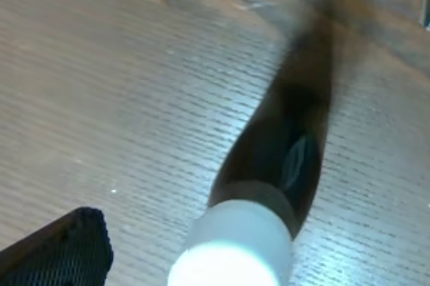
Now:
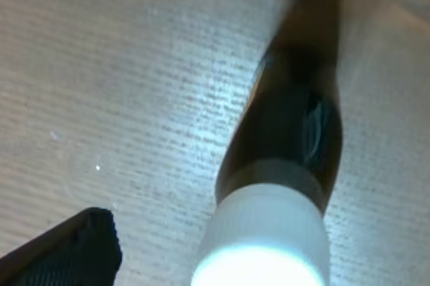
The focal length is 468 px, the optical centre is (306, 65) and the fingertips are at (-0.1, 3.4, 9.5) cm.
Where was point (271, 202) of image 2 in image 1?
[243, 215]
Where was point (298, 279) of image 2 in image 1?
[260, 281]
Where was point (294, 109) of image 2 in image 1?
[278, 140]
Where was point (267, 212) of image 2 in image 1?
[239, 223]
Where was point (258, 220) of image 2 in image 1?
[230, 229]
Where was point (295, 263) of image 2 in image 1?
[258, 267]
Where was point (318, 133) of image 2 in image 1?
[299, 163]
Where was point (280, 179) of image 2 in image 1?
[255, 198]
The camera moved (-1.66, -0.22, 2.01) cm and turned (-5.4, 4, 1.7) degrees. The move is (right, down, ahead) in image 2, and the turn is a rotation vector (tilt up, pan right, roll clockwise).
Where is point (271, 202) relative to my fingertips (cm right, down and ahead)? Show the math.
In image 1: (243, 215)
Lens distortion: small
Corrected for the turn = (243, 215) rotated by (5.4, -4, -1.7) degrees = (215, 171)
Disparity in x = 215 - 271 = -56 px
Pixels from centre = 215 - 306 = -91 px
Depth = (focal length * move right - pixels from centre * move ahead) / disparity = (468 * (-1.66) - (-91) * 2.01) / (-56) = (-776.88 - (-182.91)) / (-56) = -593.97 / (-56) = 10.6 cm
Right of the camera = (x - centre x) * depth / focal length = (271 - 306) * 10.6 / 468 = -0.8 cm
Down from the camera = (y - centre y) * depth / focal length = (202 - 65) * 10.6 / 468 = 3.1 cm
Offset = (right, down, depth) - fingertips = (-0.8, 3.1, 10.6) - (-0.1, 3.4, 9.5) = (-0.7, -0.3, 1.1) cm
Between the fingers? maybe
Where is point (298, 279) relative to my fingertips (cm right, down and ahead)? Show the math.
In image 1: (260, 281)
Lens distortion: small
Corrected for the turn = (260, 281) rotated by (5.4, -4, -1.7) degrees = (235, 233)
Disparity in x = 235 - 298 = -63 px
Pixels from centre = 235 - 306 = -71 px
Depth = (focal length * move right - pixels from centre * move ahead) / disparity = (468 * (-1.66) - (-71) * 2.01) / (-63) = (-776.88 - (-142.71)) / (-63) = -634.17 / (-63) = 10.1 cm
Right of the camera = (x - centre x) * depth / focal length = (298 - 306) * 10.1 / 468 = -0.2 cm
Down from the camera = (y - centre y) * depth / focal length = (279 - 65) * 10.1 / 468 = 4.6 cm
Offset = (right, down, depth) - fingertips = (-0.2, 4.6, 10.1) - (-0.1, 3.4, 9.5) = (-0.1, 1.2, 0.6) cm
Between the fingers? maybe
